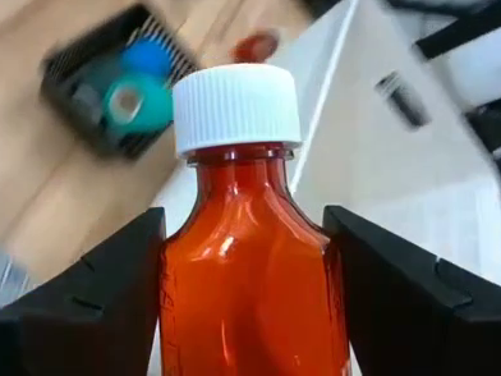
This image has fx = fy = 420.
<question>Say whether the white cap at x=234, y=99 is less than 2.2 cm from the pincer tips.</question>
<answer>No</answer>
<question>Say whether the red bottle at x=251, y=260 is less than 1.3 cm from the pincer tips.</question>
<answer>No</answer>
